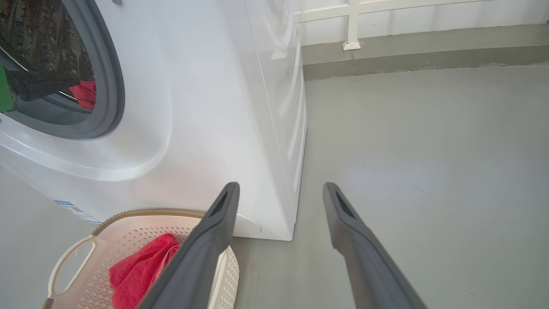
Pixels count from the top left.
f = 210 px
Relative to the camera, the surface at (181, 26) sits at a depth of 0.170m.
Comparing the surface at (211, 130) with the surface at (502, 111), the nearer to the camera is the surface at (211, 130).
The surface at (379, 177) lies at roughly 0.563m from the camera.
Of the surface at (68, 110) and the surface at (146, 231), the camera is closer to the surface at (68, 110).
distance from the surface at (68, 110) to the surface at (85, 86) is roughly 0.056m
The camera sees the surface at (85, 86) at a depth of 0.350m.
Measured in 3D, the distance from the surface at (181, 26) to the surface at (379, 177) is 0.550m.
